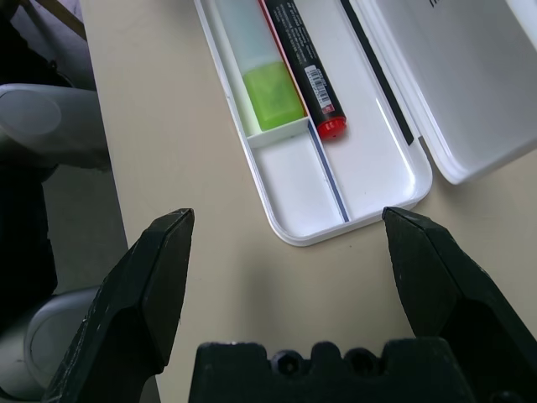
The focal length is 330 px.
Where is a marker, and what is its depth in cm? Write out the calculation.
Pixel: (306, 60)
Opposite edges: (292, 73), (320, 60)
Size in pixels = √((320 - 292)² + (73 - 60)²) = 31 px
True size ≈ 1.7 cm
Depth = focal length · true size / size in pixels = 330 · 1.7 / 31 = 18.1 cm
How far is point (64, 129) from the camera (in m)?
0.36
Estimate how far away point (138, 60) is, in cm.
21.4
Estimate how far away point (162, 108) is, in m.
0.20
